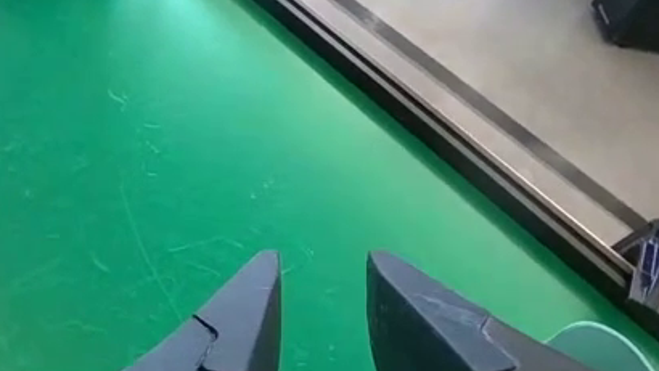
Tell me the distance from the viewpoint to pixel x=338, y=132.
=> Around 16.0 in.
Tell me the distance from the viewpoint to the grey-blue tray at x=597, y=349.
=> Around 11.4 in.
Tell me the distance from the viewpoint to pixel x=58, y=163.
=> Around 12.8 in.
Tell me the distance from the viewpoint to pixel x=537, y=50.
=> Around 85.6 in.
Tell me the distance from the viewpoint to pixel x=442, y=275.
=> Around 13.9 in.
Tell me the distance from the viewpoint to pixel x=320, y=122.
=> Around 16.0 in.
Checking: how far is pixel x=573, y=101 from my camera right now?
=> Around 79.7 in.
i need the depth for pixel x=77, y=108
=> Around 13.9 in.
